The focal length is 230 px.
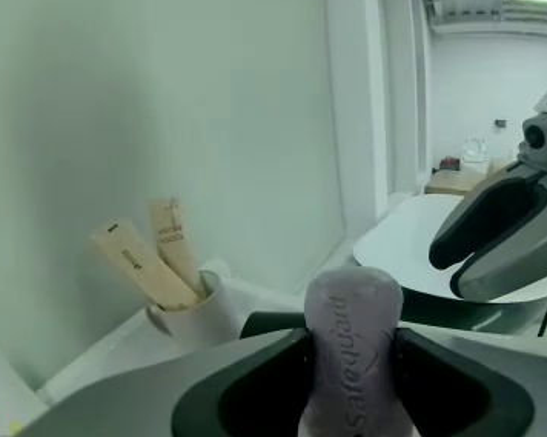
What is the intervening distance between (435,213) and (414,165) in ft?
2.204

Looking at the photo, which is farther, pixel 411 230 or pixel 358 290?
pixel 411 230

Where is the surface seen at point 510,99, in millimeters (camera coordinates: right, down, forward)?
(3480, -1952, 2108)

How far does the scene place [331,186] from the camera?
102.9cm

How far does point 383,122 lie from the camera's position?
101.7 cm

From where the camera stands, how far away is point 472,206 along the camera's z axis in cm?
13.4

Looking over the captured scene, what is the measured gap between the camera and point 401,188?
6.234ft

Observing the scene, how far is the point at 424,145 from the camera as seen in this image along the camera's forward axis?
224.8 cm

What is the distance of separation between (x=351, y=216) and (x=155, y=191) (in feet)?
2.984

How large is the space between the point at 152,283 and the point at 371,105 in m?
0.992

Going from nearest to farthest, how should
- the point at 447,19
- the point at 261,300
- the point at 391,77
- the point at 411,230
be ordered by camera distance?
the point at 261,300
the point at 411,230
the point at 391,77
the point at 447,19

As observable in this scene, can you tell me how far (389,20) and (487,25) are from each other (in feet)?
8.043

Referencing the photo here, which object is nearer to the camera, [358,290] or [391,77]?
[358,290]

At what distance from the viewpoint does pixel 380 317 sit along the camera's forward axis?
0.092 m

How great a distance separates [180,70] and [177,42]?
62mm

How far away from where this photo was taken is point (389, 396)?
7.8 cm

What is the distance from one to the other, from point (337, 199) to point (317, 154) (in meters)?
0.276

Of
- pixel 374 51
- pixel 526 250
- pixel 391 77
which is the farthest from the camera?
pixel 391 77

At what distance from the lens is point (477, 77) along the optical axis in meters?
2.390

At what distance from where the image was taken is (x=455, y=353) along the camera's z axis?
0.056 meters

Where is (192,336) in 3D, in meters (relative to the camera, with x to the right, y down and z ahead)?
(-0.100, 0.135, 0.267)

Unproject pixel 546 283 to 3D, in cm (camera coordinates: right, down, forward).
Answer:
(61.1, 16.3, 28.6)

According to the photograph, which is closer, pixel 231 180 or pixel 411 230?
pixel 231 180
